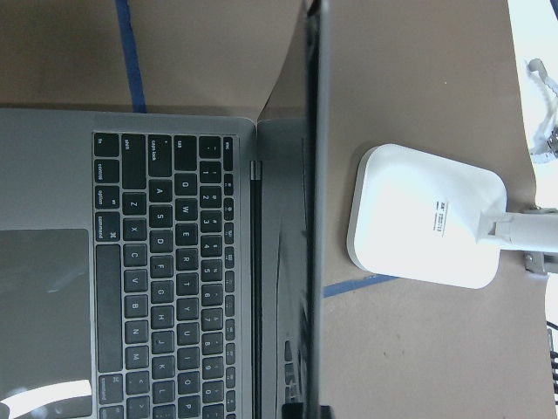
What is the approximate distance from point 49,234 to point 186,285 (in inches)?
4.20

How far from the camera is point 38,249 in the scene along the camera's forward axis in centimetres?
29.3

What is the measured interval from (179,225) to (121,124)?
89 mm

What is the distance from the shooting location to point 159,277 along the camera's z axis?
12.55 inches

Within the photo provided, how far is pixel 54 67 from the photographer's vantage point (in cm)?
29.8

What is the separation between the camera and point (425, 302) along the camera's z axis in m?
0.407

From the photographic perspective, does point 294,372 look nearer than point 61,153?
Yes

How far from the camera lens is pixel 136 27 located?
31.7 centimetres

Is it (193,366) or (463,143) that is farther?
(463,143)

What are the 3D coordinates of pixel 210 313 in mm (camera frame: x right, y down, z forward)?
(-56, 83, 331)

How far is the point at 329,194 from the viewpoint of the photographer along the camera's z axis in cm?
37.1

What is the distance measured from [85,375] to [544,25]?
0.716m

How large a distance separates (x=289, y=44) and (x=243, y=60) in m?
0.044

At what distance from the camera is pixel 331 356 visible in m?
0.373

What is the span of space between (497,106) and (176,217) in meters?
0.357

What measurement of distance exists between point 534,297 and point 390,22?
339 millimetres

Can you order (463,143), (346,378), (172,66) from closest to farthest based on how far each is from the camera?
(172,66)
(346,378)
(463,143)

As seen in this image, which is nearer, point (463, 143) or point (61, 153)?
point (61, 153)

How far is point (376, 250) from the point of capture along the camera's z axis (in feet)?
1.201

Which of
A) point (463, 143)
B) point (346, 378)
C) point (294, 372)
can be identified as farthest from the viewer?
point (463, 143)

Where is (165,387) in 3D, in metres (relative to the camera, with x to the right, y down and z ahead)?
(-0.090, 0.138, 0.319)

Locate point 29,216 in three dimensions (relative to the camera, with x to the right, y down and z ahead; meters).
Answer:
(-0.180, 0.004, 0.291)

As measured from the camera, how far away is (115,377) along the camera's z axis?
308 millimetres
